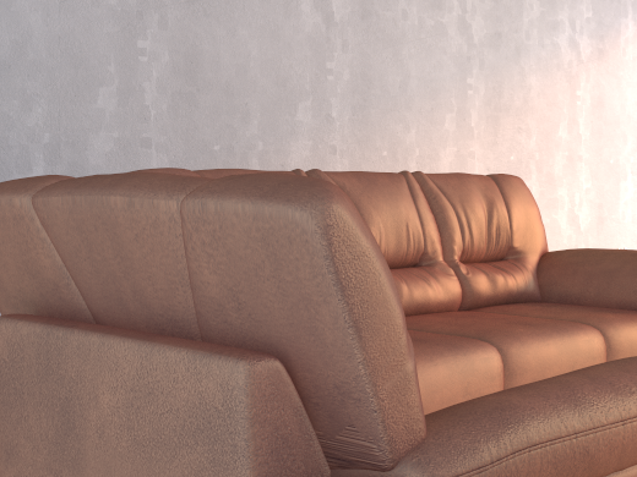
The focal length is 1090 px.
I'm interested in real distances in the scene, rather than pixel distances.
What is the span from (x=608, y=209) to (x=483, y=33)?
1611mm

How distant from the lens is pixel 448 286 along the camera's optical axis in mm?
3941

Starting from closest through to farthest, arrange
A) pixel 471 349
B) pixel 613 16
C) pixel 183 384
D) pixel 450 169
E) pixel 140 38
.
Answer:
1. pixel 183 384
2. pixel 471 349
3. pixel 140 38
4. pixel 450 169
5. pixel 613 16

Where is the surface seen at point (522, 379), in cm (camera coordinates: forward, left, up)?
(325, -61, -42)

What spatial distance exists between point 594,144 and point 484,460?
5.62 metres

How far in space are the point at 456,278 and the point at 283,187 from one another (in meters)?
2.81

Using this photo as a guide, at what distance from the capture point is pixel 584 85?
6.58m

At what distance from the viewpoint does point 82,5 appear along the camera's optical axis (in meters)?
4.16

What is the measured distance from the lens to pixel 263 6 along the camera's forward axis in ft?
15.7

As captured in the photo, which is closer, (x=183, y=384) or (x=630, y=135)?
(x=183, y=384)

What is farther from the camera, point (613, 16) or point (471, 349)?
point (613, 16)

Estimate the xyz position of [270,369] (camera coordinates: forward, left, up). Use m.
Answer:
(1.30, 0.06, -0.16)

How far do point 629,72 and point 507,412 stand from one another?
5932 millimetres

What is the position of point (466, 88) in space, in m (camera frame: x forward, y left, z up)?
(5.79, -0.79, 0.81)

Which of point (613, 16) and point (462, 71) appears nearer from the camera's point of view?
point (462, 71)

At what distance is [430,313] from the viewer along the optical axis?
384 cm

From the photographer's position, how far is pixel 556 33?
635 cm

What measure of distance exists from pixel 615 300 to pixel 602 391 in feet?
8.87

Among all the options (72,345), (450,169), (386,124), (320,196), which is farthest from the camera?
(450,169)

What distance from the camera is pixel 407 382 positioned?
1295 mm

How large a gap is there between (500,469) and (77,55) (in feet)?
10.5

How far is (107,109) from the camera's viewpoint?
14.0 feet

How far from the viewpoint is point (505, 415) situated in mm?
1401
